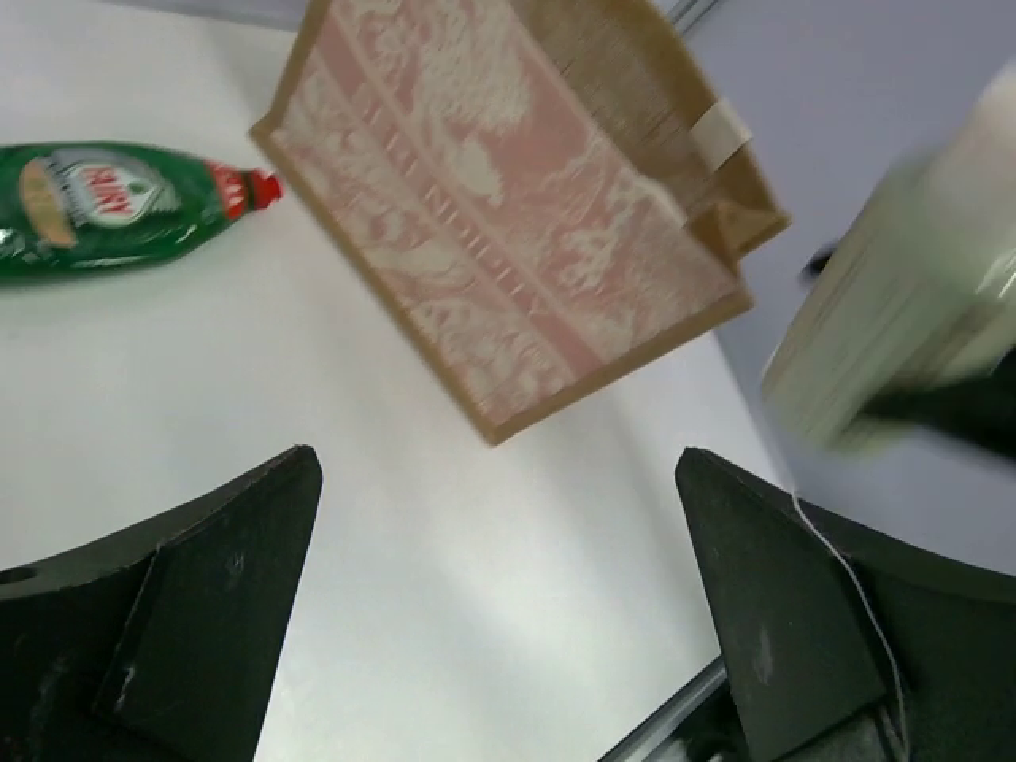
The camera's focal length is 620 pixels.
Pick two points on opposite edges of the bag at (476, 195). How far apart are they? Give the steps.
Real span: about 30.9 cm
Endpoints: (367, 280), (679, 39)
Span in pixels = sqrt((679 - 367)^2 + (280 - 39)^2) = 394 px
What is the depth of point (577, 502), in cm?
57.7
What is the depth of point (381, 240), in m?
0.49
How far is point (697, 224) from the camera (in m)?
0.38
